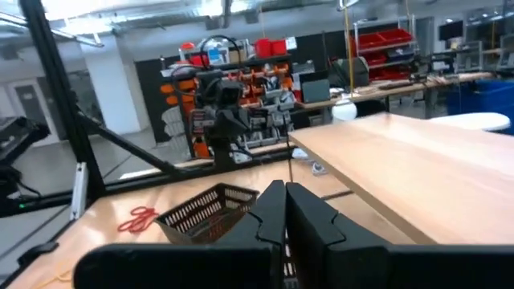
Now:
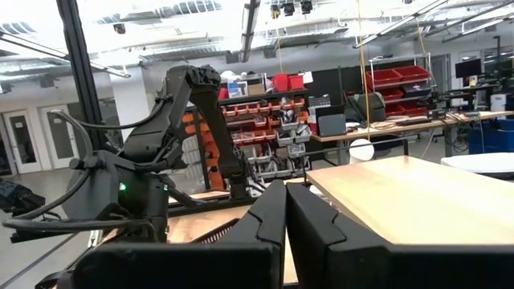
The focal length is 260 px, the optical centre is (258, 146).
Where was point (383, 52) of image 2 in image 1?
[367, 15]
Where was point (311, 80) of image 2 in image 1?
[294, 46]
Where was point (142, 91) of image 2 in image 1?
[118, 61]
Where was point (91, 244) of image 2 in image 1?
[74, 217]
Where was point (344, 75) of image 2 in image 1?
[327, 39]
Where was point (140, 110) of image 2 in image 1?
[117, 82]
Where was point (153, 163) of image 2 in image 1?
moved
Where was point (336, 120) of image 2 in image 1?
[320, 85]
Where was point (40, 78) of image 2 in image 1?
[2, 49]
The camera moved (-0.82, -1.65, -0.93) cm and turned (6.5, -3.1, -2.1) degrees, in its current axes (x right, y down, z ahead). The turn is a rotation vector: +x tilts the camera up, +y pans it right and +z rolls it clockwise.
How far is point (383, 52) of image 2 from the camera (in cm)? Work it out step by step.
Match in image 1: (367, 15)
Lens distortion: small
Corrected for the turn = (367, 15) rotated by (-6.5, 3.1, 2.1) degrees = (382, 52)
Shift in x = 382 − 383 = -1 px, too small to triangulate
Depth ≈ 479.7 cm
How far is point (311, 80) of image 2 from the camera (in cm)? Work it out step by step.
Match in image 1: (294, 46)
Lens distortion: small
Corrected for the turn = (294, 46) rotated by (-6.5, 3.1, 2.1) degrees = (310, 79)
Shift in x = 310 − 311 = -1 px, too small to triangulate
Depth ≈ 485.8 cm
